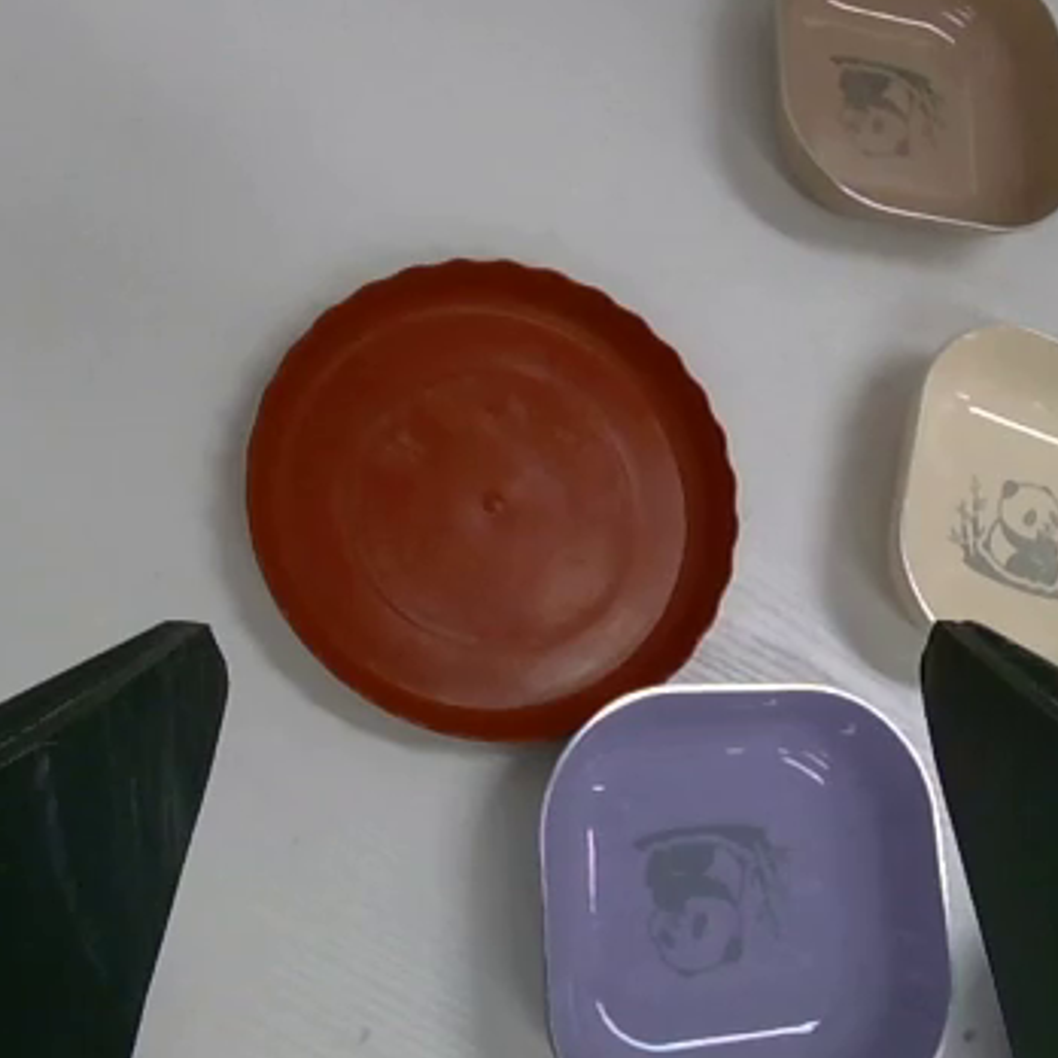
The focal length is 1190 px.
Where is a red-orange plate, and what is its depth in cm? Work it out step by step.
Location: (494, 521)
Opposite edges: (367, 286), (608, 701)
Size in the image = √((608 − 367)² + (701 − 286)²) = 480 px
Physical size ≈ 16.8 cm
Distance = focal length × physical size ÷ size in the image = 1190 × 16.8 ÷ 480 = 41.6 cm
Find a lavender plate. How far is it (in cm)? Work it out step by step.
Location: (743, 849)
Opposite edges: (544, 929), (945, 905)
Size in the image = √((945 − 544)² + (929 − 905)²) = 402 px
Physical size ≈ 13.9 cm
Distance = focal length × physical size ÷ size in the image = 1190 × 13.9 ÷ 402 = 41.1 cm
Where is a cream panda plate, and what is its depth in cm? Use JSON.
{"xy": [1053, 527], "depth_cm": 50.1}
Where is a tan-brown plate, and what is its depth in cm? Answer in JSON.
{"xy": [925, 89], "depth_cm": 53.6}
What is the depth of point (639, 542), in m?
0.436
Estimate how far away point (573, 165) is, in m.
0.471
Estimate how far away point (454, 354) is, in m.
0.430
